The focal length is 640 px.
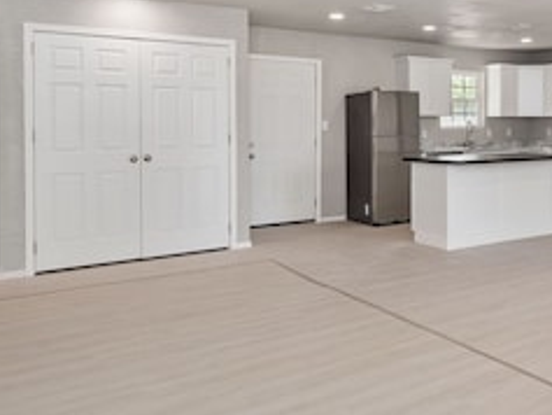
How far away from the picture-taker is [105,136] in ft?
21.7

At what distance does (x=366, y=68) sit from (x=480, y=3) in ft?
10.1

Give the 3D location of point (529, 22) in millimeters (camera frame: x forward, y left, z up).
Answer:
(7074, -3059, 2245)

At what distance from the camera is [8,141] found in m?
6.27

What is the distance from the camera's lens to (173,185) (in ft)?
22.8

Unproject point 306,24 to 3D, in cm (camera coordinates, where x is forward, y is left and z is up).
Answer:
(793, -41, 229)

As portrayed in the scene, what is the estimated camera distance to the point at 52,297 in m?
5.73

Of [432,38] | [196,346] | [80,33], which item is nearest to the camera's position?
[196,346]

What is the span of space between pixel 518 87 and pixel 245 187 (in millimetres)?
5029

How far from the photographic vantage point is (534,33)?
809 centimetres

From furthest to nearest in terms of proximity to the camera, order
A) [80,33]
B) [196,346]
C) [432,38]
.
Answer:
1. [432,38]
2. [80,33]
3. [196,346]

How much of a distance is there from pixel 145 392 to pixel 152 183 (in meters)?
3.45

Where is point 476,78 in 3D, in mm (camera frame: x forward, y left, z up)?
(9757, -3237, 2091)

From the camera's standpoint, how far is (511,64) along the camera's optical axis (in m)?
9.80

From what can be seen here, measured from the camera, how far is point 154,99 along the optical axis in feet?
22.1

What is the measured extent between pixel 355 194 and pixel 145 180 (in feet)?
9.99

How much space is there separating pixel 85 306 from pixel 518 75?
7.23 m

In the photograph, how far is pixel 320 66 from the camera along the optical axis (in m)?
8.64

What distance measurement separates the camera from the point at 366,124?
8.41 metres

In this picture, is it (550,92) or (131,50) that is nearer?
(131,50)

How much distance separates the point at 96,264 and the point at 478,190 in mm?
3844

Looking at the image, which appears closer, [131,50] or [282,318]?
[282,318]

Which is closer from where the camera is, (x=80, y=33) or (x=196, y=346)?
(x=196, y=346)
